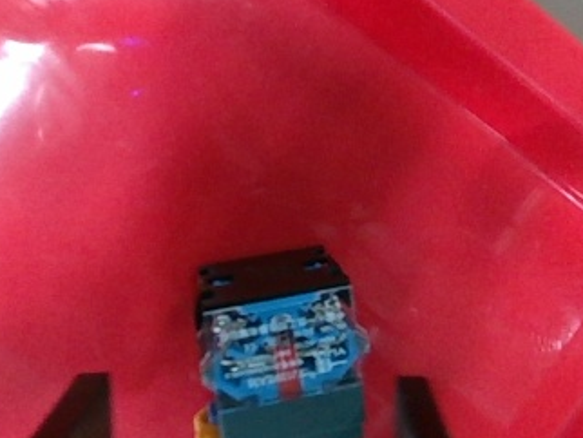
Question: distance left right from fingers to the tray at x=138, y=333? [metres] Tell me briefly.
Answer: 0.029 m left.

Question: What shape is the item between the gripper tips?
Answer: It is roughly box-shaped.

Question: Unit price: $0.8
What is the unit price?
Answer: $0.8

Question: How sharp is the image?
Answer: Somewhat blurry and grainy.

Question: In the direction the gripper is pointing, how far off is the tray at x=138, y=333? [metres] Tell me briefly.
Answer: Close to 0.010 m.

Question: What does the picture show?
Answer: A small black and blue object with a clear cover sits on a glossy red surface, with two dark gripper tips at the bottom edge.

